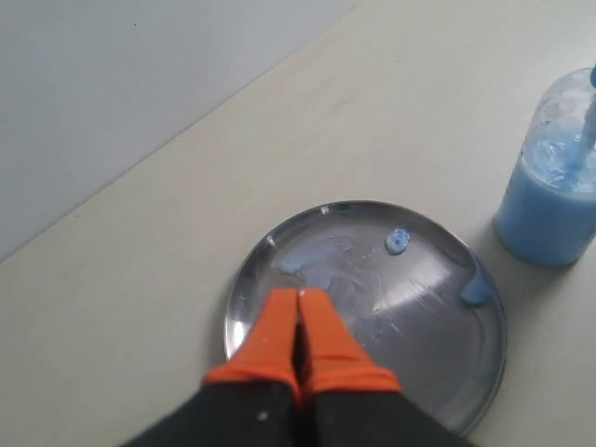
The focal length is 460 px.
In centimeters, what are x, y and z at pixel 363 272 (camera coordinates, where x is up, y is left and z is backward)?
(-7.2, -7.0, -47.5)

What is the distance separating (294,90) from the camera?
66.3 cm

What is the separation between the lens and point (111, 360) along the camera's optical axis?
1.505 ft

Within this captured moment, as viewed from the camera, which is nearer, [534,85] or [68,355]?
[68,355]

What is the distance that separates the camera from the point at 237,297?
46.3cm

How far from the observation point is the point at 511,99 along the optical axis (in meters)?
0.592

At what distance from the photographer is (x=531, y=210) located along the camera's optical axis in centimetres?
40.4

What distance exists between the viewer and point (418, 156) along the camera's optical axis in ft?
1.831

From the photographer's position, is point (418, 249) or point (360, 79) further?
point (360, 79)

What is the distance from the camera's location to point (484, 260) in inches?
18.34

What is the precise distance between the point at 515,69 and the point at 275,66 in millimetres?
338

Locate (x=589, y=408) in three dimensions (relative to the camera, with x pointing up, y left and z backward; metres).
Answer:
(-0.168, -0.239, -0.377)

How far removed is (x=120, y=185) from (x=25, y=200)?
0.355 ft

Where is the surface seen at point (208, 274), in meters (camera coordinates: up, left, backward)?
(-0.078, 0.097, -0.502)

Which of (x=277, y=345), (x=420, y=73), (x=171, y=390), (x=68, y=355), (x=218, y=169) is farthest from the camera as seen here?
(x=420, y=73)

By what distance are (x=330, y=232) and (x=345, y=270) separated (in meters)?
0.050

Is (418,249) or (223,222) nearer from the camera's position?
(418,249)

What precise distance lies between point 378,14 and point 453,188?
1.199 ft

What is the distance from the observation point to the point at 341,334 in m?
0.093

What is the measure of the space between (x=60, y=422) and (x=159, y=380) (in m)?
0.096

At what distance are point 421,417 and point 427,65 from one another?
0.651 meters

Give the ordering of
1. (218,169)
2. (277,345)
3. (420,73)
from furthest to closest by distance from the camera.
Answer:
(420,73) > (218,169) > (277,345)

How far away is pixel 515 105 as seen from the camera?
585mm
